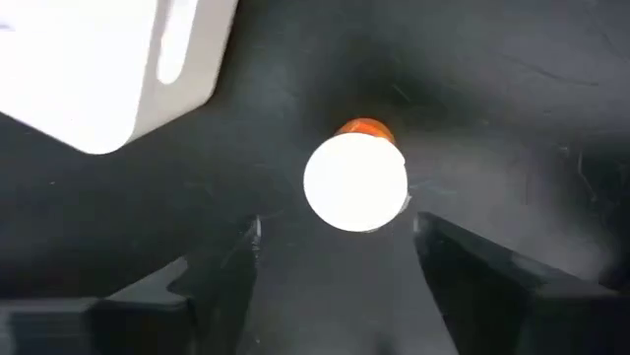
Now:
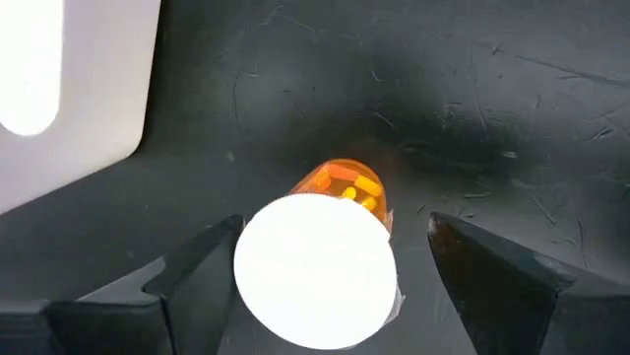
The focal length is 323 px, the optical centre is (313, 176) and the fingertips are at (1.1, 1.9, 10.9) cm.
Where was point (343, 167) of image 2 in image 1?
[367, 123]
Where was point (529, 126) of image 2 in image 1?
[498, 103]
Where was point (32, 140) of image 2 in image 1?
[166, 87]
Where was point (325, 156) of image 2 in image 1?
[353, 115]
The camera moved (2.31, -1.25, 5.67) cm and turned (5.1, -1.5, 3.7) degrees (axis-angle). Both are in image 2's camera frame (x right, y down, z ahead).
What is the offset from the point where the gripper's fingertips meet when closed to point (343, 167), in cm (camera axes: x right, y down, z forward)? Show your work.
Same point in image 1: (367, 123)
Lens distortion: small
With the camera's turn undone = (367, 123) rotated by (-5.1, 1.5, -3.7) degrees = (372, 148)
Shift in x = 372 − 343 = 29 px
Pixels from centre = 372 − 313 = 59 px
Depth = (focal length × move right − pixels from centre × move ahead) ÷ shift = (323 × 2.31 − 59 × 5.67) ÷ 29 = (746.13 − 334.53) ÷ 29 = 411.6 ÷ 29 = 14.2 cm
Right of the camera = (x − centre x) × depth ÷ focal length = (343 − 313) × 14.2 ÷ 323 = 1.3 cm
Down from the camera = (y − centre y) × depth ÷ focal length = (167 − 176) × 14.2 ÷ 323 = -0.4 cm
Offset = (right, down, depth) − fingertips = (1.3, -0.4, 14.2) − (1.1, 1.9, 10.9) = (0.2, -2.3, 3.3) cm
Between the fingers? no
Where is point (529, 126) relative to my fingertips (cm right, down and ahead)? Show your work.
Same point in image 1: (498, 103)
Lens distortion: small
With the camera's turn undone = (498, 103) rotated by (-5.1, 1.5, -3.7) degrees = (502, 120)
Shift in x = 502 − 529 = -27 px
Pixels from centre = 502 − 313 = 189 px
Depth = (focal length × move right − pixels from centre × move ahead) ÷ shift = (323 × 2.31 − 189 × 5.67) ÷ (-27) = (746.13 − 1071.63) ÷ (-27) = -325.5 ÷ (-27) = 12.1 cm
Right of the camera = (x − centre x) × depth ÷ focal length = (529 − 313) × 12.1 ÷ 323 = 8.1 cm
Down from the camera = (y − centre y) × depth ÷ focal length = (126 − 176) × 12.1 ÷ 323 = -1.9 cm
Offset = (right, down, depth) − fingertips = (8.1, -1.9, 12.1) − (1.1, 1.9, 10.9) = (7.0, -3.8, 1.2) cm
Between the fingers? no
